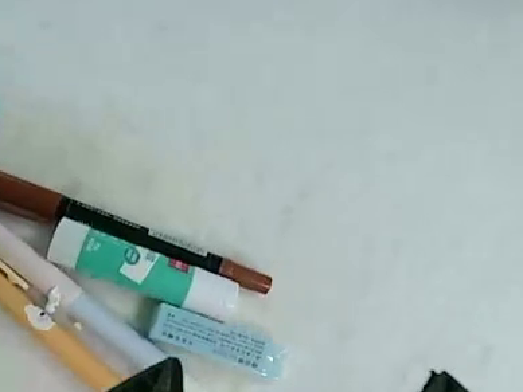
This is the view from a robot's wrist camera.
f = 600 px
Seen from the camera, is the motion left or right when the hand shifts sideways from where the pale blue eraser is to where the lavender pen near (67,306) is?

Left.

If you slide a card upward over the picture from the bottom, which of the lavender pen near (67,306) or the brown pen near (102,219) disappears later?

The brown pen.

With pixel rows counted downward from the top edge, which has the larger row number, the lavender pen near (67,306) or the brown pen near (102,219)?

The lavender pen.

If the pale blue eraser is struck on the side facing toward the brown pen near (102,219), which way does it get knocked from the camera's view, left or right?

Right.

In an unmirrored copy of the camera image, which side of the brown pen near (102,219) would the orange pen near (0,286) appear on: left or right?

Left.

